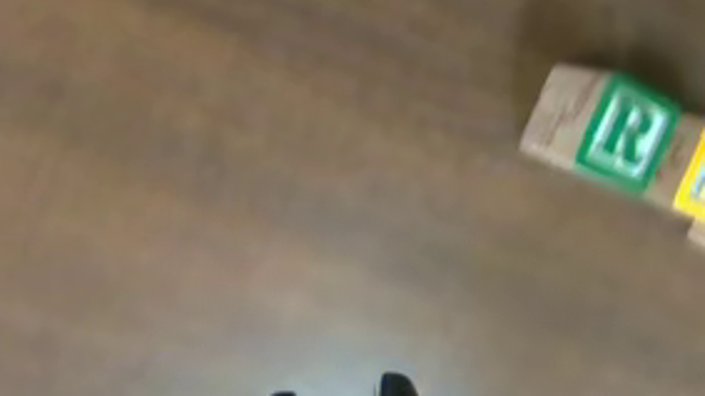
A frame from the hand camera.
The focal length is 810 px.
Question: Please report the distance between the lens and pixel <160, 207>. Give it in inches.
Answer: About 9.4 in

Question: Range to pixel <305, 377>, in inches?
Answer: About 10.5 in

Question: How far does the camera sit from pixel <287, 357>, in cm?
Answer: About 26.4 cm

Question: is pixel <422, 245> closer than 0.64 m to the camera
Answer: Yes

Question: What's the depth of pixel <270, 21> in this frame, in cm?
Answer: About 23.4 cm

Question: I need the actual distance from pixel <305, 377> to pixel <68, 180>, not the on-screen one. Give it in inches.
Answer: About 3.9 in

